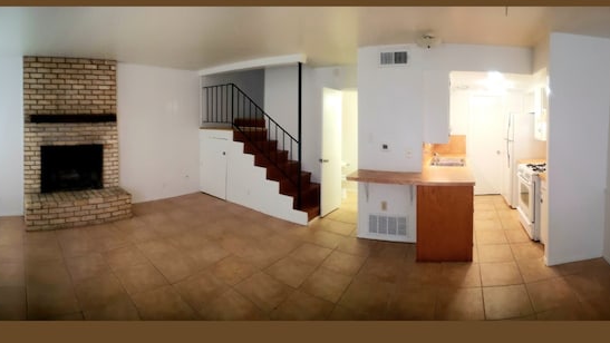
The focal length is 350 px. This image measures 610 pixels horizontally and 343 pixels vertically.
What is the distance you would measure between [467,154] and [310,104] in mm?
3231

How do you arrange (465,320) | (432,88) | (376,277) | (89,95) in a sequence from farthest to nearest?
(89,95) → (432,88) → (376,277) → (465,320)

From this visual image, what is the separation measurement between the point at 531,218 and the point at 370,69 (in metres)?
2.72

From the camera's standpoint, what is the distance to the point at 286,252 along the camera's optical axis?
3.99 metres

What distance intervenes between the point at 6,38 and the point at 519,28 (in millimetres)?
5704

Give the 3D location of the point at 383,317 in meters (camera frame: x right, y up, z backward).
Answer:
(0.58, -1.10, -2.72)

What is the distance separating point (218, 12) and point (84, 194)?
365 centimetres

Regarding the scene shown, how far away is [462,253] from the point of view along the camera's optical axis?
3826 mm

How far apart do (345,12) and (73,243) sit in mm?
3994

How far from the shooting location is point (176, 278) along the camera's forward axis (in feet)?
10.7

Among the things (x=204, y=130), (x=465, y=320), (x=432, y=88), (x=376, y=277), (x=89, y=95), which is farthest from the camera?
(x=204, y=130)

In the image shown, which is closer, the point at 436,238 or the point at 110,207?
the point at 436,238

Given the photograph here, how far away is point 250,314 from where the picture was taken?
274 cm

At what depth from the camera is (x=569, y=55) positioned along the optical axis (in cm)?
363

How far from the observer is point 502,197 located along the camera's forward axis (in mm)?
6762

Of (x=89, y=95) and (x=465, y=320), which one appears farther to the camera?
(x=89, y=95)

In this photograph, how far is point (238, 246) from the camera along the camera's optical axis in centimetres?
414

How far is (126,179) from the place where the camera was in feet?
19.6

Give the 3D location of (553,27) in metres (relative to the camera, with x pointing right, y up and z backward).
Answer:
(2.38, 1.39, -3.48)

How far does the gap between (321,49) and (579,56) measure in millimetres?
2739

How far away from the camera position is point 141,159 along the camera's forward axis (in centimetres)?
613

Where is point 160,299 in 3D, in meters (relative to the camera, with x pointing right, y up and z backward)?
(-1.20, -1.06, -2.89)

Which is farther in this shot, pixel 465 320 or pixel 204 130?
pixel 204 130
